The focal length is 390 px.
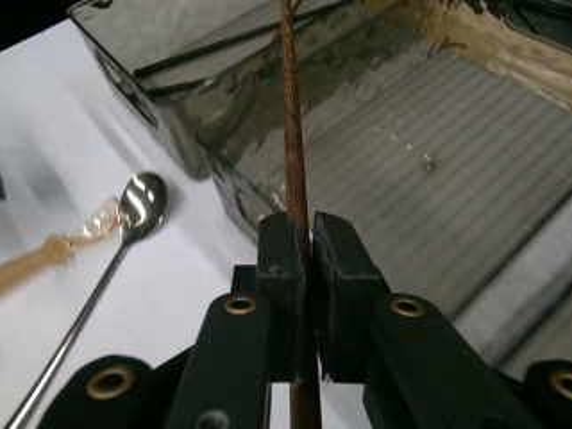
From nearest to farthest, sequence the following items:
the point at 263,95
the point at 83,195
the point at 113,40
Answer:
the point at 263,95 → the point at 83,195 → the point at 113,40

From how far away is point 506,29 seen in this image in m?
0.307

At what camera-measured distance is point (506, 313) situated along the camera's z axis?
0.713 feet

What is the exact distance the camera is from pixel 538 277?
8.91 inches

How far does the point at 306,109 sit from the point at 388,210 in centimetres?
9.5

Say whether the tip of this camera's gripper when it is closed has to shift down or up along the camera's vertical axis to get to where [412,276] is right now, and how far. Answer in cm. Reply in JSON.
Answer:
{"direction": "down", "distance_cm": 3.0}

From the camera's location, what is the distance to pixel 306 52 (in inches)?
10.32

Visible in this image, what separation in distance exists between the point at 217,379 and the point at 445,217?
0.230 meters

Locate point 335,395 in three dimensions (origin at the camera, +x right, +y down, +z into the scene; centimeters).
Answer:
(2.5, 9.4, 20.3)

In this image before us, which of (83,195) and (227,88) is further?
(83,195)

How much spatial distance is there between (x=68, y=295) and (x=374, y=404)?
0.234m

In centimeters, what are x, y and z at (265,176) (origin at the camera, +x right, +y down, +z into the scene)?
(-1.5, -2.8, 28.1)

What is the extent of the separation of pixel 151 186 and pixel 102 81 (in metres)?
0.169

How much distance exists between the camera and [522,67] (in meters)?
0.311

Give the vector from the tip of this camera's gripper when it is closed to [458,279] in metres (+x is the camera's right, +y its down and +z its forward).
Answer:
(0.097, 0.031, 0.117)

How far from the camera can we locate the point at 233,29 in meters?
0.382

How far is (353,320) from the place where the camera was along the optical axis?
0.075 meters

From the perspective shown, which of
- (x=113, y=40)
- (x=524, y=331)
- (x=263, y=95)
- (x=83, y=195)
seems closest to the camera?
(x=524, y=331)

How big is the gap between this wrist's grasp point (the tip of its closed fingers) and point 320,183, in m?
0.166

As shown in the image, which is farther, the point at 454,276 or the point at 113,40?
the point at 113,40

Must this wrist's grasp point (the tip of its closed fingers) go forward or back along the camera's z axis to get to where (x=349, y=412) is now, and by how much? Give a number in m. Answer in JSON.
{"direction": "forward", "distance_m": 0.086}

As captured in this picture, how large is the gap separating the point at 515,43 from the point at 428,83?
0.069 meters

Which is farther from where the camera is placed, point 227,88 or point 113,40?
point 113,40

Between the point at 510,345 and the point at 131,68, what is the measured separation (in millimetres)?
362

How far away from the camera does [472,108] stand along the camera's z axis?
0.989 feet

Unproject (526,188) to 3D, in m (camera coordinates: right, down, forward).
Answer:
(0.155, -0.017, 0.260)

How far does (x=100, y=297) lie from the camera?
0.793ft
